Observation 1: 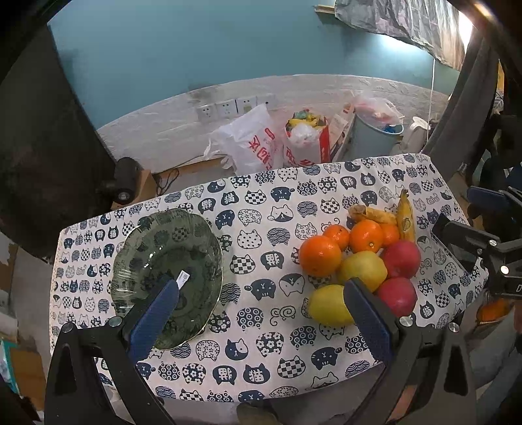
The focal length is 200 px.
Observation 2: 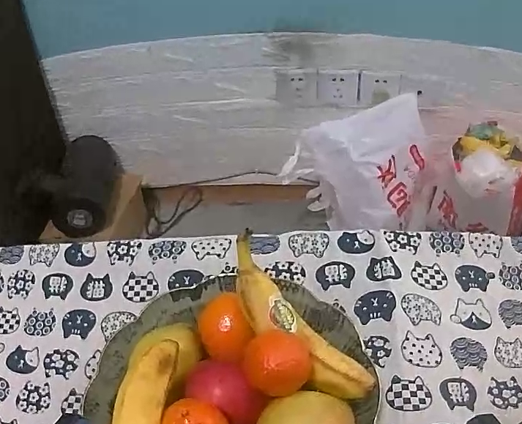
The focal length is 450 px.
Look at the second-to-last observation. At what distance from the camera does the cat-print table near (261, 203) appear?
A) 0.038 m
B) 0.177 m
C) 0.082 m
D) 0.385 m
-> D)
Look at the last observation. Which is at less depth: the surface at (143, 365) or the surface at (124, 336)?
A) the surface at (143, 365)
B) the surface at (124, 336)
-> A)
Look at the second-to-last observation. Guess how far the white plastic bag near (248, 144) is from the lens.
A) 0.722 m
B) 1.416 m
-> A)
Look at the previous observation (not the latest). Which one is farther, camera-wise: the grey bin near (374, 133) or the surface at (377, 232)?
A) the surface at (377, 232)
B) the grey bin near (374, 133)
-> B)
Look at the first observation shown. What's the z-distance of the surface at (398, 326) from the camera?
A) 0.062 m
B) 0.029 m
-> A)
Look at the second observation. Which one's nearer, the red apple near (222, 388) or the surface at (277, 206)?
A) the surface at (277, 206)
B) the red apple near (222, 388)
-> B)
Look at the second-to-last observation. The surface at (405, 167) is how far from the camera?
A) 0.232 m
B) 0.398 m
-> B)
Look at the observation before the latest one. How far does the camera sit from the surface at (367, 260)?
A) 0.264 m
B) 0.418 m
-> A)
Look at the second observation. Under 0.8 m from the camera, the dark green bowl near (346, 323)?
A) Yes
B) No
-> A)
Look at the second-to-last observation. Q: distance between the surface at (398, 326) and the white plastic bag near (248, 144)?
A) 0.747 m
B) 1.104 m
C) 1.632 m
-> A)
